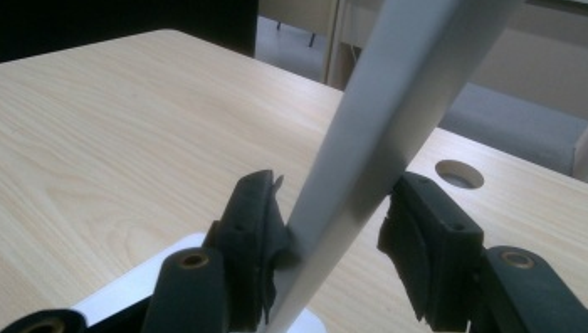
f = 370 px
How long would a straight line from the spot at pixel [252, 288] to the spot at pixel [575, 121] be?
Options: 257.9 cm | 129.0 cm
257.9 cm
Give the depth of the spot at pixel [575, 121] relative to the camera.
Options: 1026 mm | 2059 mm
2059 mm
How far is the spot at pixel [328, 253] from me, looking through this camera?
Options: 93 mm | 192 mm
93 mm
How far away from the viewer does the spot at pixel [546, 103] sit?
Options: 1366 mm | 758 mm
1366 mm
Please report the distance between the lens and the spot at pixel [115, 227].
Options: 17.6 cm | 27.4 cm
27.4 cm
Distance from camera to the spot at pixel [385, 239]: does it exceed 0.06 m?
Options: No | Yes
Yes
